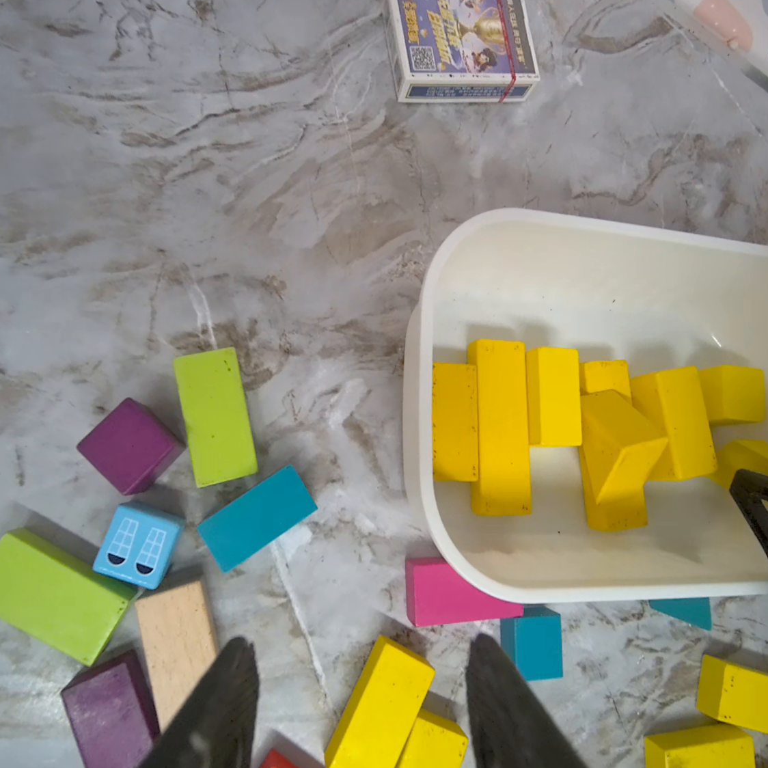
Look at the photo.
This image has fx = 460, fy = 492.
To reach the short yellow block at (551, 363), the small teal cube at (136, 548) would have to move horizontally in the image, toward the right.
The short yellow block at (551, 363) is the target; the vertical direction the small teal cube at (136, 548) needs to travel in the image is up.
